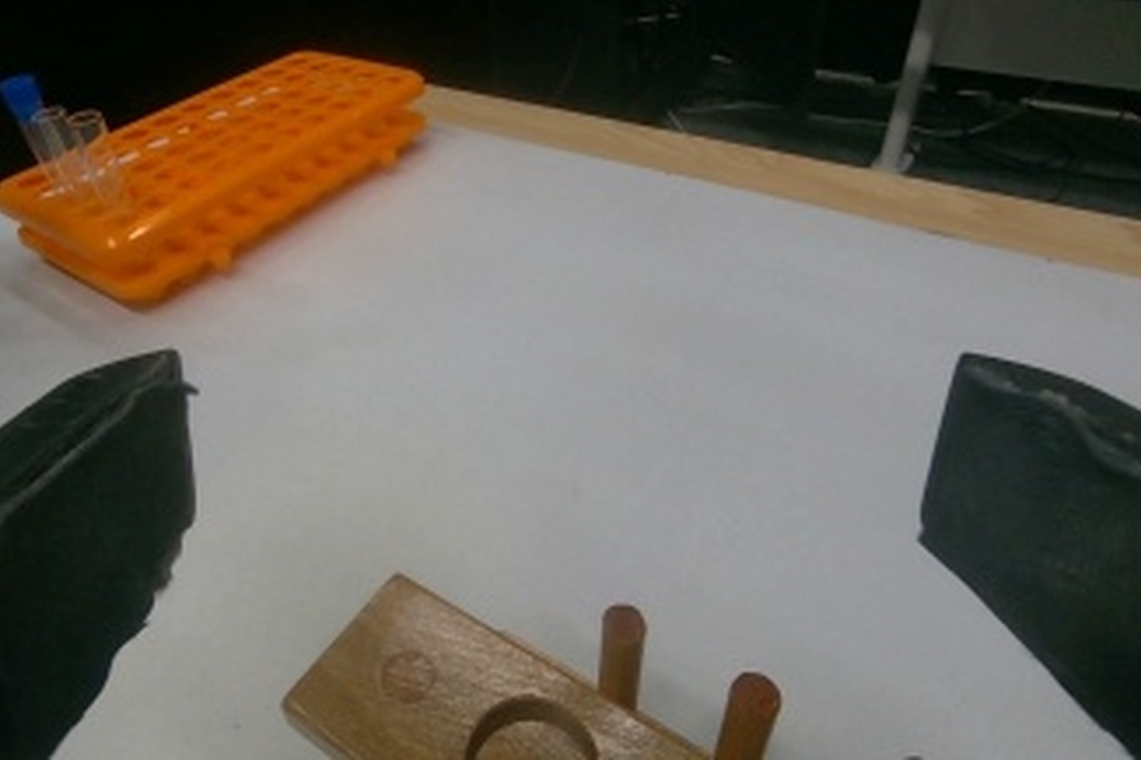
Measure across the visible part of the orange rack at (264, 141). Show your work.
True span ≈ 24.8 cm
Edge pixels: (42, 258), (423, 88)
Span in pixels = √((423 - 42)² + (258 - 88)²) = 417 px
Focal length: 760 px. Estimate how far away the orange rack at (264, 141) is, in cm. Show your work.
Distance = focal length × true span / span in pixels = 760 × 24.8 / 417 = 45.2 cm
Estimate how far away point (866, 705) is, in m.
0.215
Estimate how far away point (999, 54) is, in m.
1.433
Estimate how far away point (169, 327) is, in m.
0.385
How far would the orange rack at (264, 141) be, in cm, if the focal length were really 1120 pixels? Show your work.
Distance = focal length × true span / span in pixels = 1120 × 24.8 / 417 = 66.6 cm
